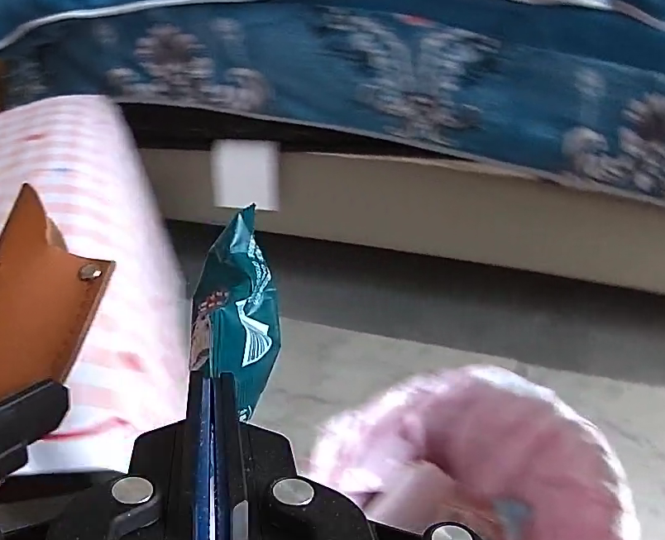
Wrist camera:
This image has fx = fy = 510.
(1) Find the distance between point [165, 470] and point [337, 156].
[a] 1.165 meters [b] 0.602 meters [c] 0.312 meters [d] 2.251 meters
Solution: [b] 0.602 meters
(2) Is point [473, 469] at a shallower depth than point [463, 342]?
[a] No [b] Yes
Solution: [b] Yes
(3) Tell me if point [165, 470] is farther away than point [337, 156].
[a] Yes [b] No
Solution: [b] No
